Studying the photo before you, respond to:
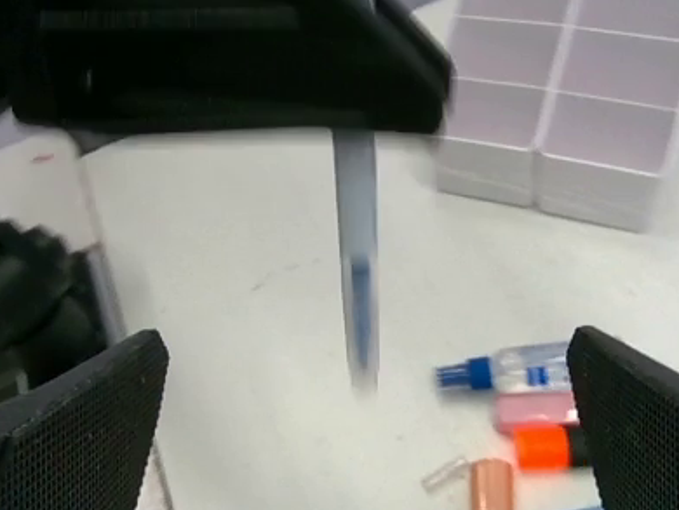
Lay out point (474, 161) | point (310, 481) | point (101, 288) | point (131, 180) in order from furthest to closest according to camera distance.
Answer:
point (131, 180), point (101, 288), point (474, 161), point (310, 481)

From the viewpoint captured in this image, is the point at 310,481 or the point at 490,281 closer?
the point at 310,481

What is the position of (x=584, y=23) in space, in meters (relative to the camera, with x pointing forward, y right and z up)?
(0.528, 0.194, 0.183)

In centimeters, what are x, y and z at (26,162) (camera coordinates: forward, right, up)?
(73.2, -32.8, 9.7)

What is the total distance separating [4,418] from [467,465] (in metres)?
0.401

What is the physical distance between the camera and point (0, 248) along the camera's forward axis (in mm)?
466

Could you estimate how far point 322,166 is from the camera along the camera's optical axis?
65.4cm

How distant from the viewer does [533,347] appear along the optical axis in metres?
0.468

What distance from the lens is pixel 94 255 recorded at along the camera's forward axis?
2.092ft

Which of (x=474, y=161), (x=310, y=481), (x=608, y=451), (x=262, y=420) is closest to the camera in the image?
(x=608, y=451)

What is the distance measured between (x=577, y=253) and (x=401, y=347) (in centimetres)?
16.0

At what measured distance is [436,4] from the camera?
2.523 ft

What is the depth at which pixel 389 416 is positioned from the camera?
48.9 centimetres

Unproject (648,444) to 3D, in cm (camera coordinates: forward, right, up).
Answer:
(10.4, 4.8, -3.0)

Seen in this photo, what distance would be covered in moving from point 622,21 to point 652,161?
118 millimetres

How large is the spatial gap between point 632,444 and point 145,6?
4.52 inches

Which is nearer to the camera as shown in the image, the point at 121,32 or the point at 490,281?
the point at 121,32

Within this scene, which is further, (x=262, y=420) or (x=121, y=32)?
(x=262, y=420)

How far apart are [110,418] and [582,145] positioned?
0.475 m

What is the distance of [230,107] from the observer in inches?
5.38

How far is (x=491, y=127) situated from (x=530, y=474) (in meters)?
0.279

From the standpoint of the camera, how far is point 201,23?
12.7cm

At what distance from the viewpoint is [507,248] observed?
55.4cm
